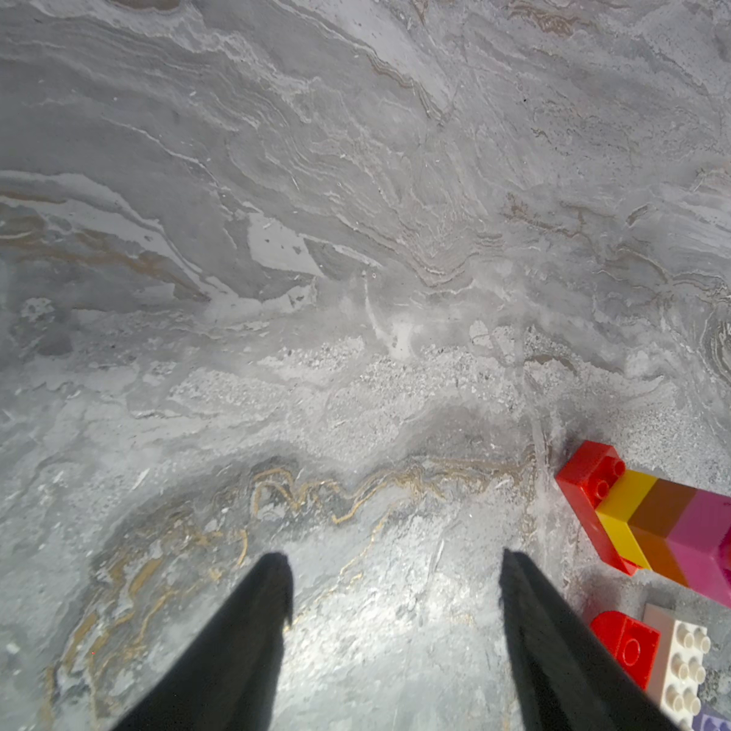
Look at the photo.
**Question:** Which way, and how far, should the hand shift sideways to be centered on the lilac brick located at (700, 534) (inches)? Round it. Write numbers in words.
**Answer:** Right five inches

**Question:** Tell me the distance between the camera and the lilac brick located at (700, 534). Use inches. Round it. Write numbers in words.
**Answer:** Seven inches

